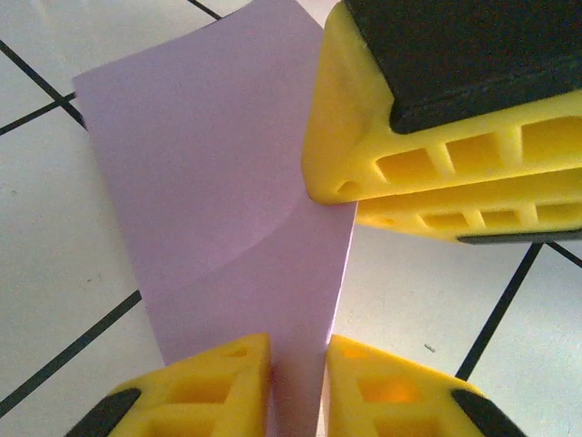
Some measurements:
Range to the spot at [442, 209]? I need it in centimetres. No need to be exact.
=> 8 cm
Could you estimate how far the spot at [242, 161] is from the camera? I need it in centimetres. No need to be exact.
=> 16 cm
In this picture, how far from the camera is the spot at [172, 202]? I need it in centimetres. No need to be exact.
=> 14 cm
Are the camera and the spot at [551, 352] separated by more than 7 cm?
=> yes
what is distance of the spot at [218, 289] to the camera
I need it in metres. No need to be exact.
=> 0.13 m
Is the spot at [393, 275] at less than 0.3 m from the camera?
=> yes
